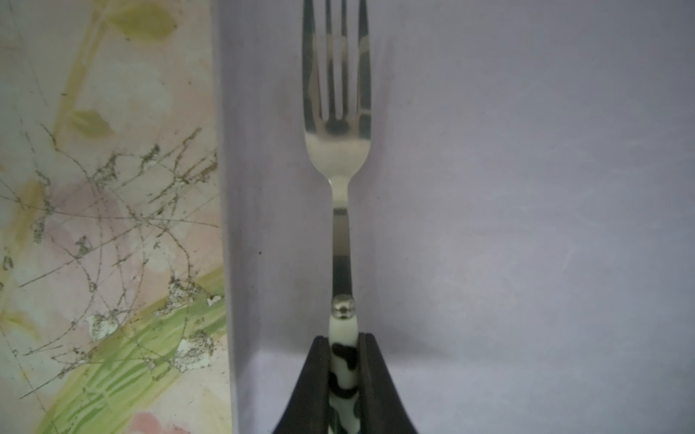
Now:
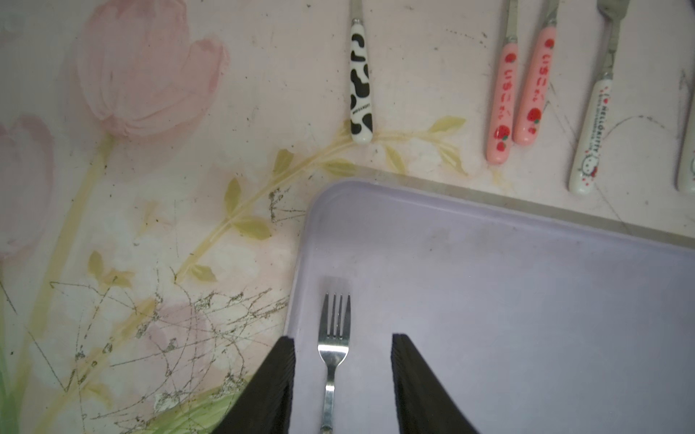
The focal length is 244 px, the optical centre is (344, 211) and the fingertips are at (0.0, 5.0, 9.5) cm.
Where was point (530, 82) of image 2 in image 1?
out of view
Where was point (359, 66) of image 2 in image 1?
out of view
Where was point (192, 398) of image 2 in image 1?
[133, 317]
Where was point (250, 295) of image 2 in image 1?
[170, 147]
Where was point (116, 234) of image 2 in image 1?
out of view
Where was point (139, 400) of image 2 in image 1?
[70, 327]
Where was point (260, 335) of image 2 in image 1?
[202, 211]
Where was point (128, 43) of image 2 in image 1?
out of view
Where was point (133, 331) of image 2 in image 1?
[29, 235]
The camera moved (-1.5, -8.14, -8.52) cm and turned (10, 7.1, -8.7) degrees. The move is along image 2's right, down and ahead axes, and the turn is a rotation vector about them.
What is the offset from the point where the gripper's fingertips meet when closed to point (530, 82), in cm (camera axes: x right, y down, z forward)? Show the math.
Same point in image 1: out of view, so can't triangulate
Depth: about 18.2 cm
Right of the camera: about 13.9 cm
Down from the camera: about -9.1 cm
From the fingertips = (right, down, depth) - fingertips = (13.9, -9.1, 18.2) - (0.0, 5.0, 9.5) = (13.9, -14.1, 8.7) cm
Is that point where the fingertips would close? no
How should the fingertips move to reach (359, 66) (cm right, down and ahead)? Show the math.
Same point in image 1: out of view, so can't triangulate
Depth: about 17.7 cm
Right of the camera: about 1.1 cm
Down from the camera: about -9.9 cm
From the fingertips = (right, down, depth) - fingertips = (1.1, -9.9, 17.7) - (0.0, 5.0, 9.5) = (1.1, -14.9, 8.2) cm
Is that point where the fingertips would close? no
